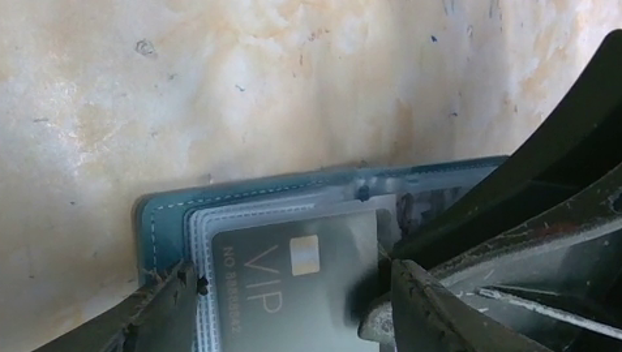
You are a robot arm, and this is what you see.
**Depth comparison between the spot at (427, 257) and the spot at (140, 310): which is farther?**
the spot at (427, 257)

**Range to the spot at (437, 227)? Report lengths in cm.**
approximately 17.2 cm

**in the picture how much farther away the spot at (427, 157) is than the spot at (260, 175)
Report lengths in cm.**
approximately 5.9 cm

**Of the two, the spot at (254, 280) and the spot at (473, 97), which one is farther back?**
the spot at (473, 97)

